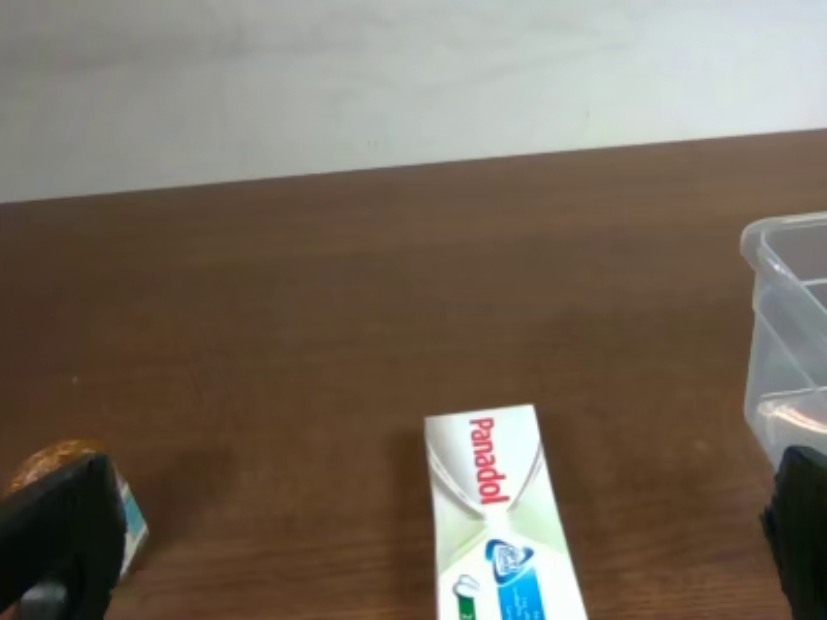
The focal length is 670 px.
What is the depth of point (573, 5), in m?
0.558
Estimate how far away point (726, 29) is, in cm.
57.5
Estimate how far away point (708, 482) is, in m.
0.294
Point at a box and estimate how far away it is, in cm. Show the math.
Location: (503, 554)
Opposite edges: (435, 520), (557, 512)
Apparent size = √((557 - 435)² + (520 - 512)²) = 122 px
True size ≈ 4.6 cm
Distance from the camera = focal length × true size / apparent size = 670 × 4.6 / 122 = 25.3 cm
